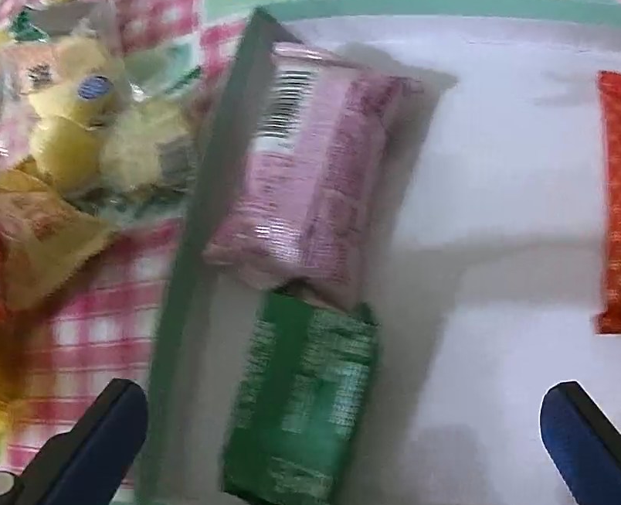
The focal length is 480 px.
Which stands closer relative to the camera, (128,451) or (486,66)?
(128,451)

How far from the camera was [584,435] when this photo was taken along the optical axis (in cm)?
8.0

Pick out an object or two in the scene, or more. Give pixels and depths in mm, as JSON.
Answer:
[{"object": "green packet", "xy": [305, 395], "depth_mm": 146}, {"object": "pink packet", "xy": [317, 179], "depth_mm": 164}]

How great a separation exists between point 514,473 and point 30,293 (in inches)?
8.67

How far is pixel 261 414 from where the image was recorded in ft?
0.49

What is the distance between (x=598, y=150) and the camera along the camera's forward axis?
0.565 ft

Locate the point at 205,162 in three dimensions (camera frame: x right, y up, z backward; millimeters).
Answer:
(-44, 37, -190)

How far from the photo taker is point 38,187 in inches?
8.98

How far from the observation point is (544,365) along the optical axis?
0.15 metres

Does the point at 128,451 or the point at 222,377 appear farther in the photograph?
the point at 222,377

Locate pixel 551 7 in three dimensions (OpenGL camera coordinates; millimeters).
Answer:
(110, 113, -178)

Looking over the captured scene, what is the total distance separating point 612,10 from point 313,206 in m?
0.17

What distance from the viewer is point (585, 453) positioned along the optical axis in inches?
3.09

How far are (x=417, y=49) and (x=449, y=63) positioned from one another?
0.02 metres

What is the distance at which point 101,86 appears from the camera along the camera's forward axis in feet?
0.77

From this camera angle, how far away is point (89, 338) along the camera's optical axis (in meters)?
0.21

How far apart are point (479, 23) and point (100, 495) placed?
0.23m

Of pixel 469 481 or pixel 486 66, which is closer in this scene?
pixel 469 481
